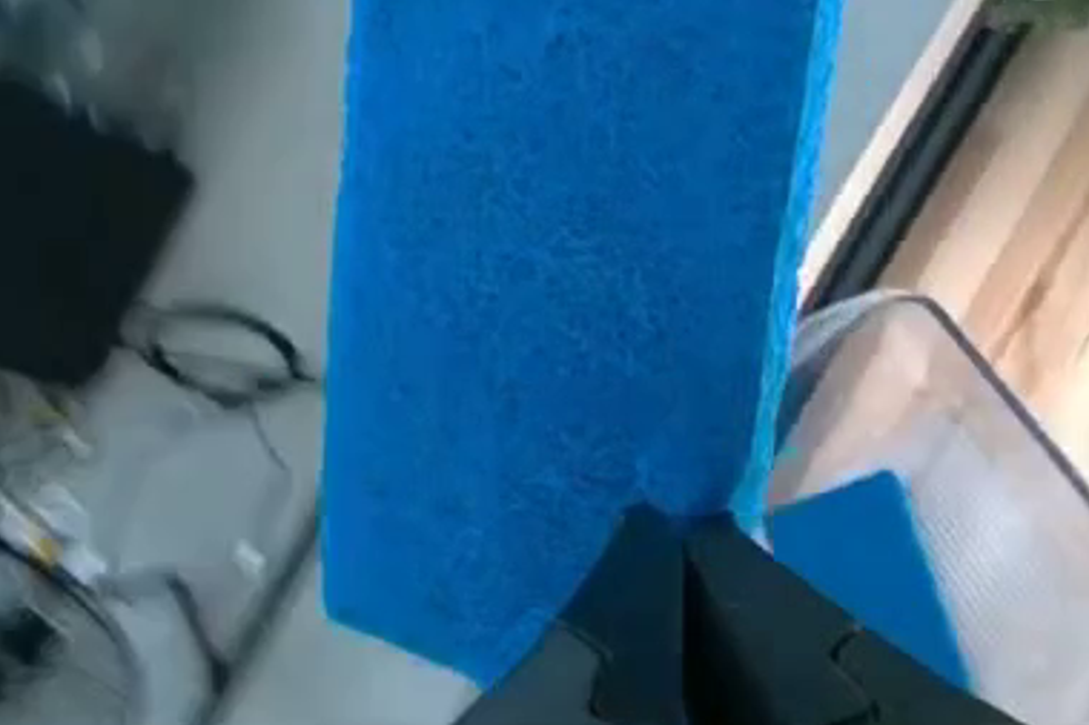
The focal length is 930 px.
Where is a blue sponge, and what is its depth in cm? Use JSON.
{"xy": [594, 32], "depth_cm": 10.6}
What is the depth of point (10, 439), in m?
2.232
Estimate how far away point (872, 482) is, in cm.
40.1
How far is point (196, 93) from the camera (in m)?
2.289
